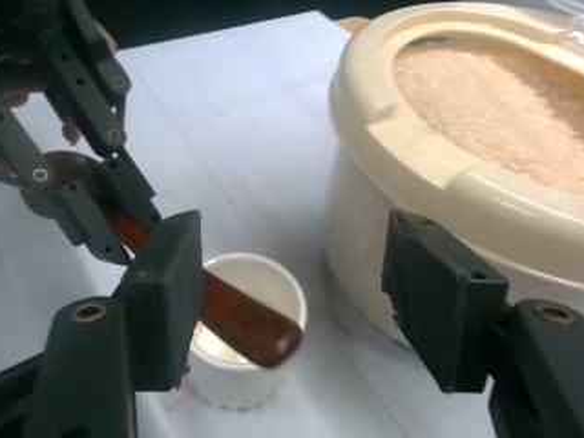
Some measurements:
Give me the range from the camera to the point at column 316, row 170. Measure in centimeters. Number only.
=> 36.4
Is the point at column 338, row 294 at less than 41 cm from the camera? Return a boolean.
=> true
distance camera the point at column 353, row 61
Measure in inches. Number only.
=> 7.6
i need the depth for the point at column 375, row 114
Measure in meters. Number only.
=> 0.166
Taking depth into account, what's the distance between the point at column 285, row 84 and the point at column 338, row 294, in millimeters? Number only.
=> 270
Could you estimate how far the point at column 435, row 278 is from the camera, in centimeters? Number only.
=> 8.2
